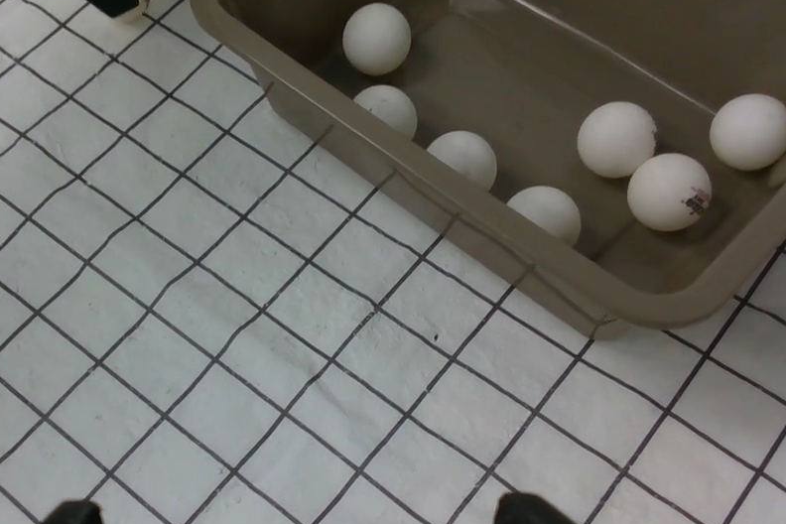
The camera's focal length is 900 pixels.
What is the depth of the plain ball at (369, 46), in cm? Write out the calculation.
Physical size ≈ 4.0 cm
Edges: (352, 64), (402, 13)
Size in pixels = √((402 - 352)² + (64 - 13)²) = 71 px
Distance from the camera = focal length × physical size / size in pixels = 900 × 4.0 / 71 = 50.7 cm
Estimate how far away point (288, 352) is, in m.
0.469
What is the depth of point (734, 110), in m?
0.484
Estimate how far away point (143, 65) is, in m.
0.563
